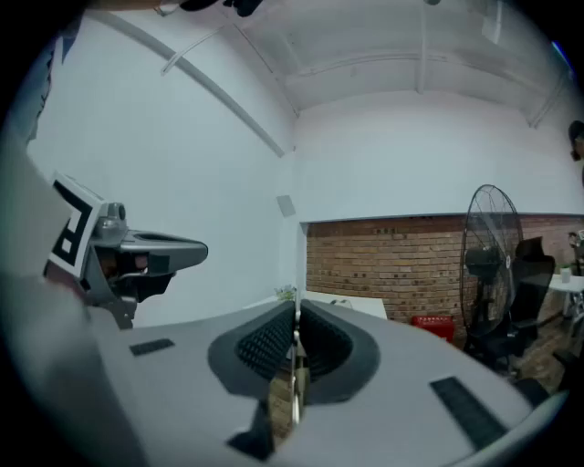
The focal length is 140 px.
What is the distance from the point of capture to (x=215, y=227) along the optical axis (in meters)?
0.778

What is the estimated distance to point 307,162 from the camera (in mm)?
1487

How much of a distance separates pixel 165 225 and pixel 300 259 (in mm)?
1158

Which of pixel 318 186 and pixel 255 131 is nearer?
pixel 255 131

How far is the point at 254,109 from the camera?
3.149 ft

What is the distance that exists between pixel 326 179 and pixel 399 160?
29.30 inches

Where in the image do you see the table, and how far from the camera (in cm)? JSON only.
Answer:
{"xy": [354, 304], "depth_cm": 88.5}

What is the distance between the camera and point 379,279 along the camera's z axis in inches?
45.00

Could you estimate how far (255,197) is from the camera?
1.095 meters

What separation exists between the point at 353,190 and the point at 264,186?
2.726 ft

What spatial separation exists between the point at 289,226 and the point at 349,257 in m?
0.680

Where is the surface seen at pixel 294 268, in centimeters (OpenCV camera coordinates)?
(-0.4, 35.6, 132.0)

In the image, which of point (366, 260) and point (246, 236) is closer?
point (246, 236)

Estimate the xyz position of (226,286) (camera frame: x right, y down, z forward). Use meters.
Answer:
(-0.442, 0.357, 0.814)

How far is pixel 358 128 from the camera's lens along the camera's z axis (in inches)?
49.39

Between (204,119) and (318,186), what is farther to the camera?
(318,186)

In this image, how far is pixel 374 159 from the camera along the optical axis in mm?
1150

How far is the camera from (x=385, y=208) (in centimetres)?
107.6
